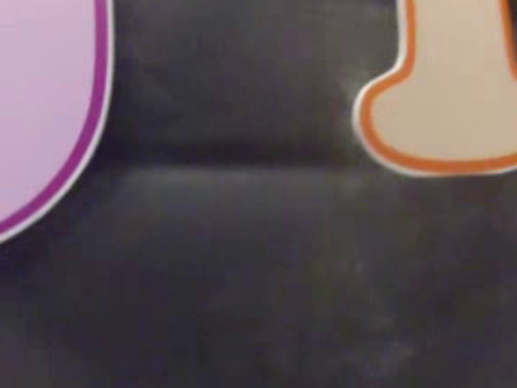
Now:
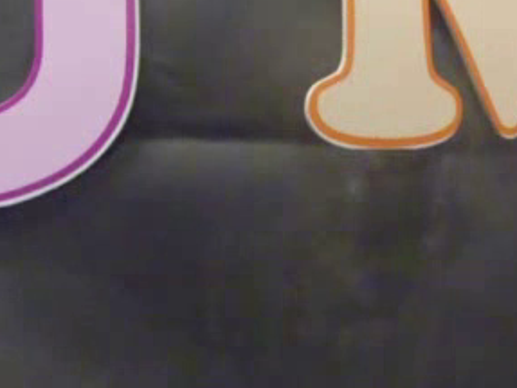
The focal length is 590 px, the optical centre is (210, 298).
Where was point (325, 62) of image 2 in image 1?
[372, 54]
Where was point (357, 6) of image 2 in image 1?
out of view
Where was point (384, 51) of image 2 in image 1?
[452, 39]
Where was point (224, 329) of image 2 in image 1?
out of view
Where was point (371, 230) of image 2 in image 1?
[436, 281]
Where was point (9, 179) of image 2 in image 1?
out of view
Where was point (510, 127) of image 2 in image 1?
out of view
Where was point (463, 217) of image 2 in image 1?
out of view
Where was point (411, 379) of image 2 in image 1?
out of view
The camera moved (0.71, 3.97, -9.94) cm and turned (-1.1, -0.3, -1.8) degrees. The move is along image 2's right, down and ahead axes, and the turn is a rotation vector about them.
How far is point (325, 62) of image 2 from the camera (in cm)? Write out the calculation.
Same point in image 1: (372, 54)
Lens distortion: too large to triangulate
Depth by eye ~ 33.5 cm
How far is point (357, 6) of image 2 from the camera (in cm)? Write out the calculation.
Same point in image 1: out of view, so can't triangulate
Depth by eye ~ 30.8 cm
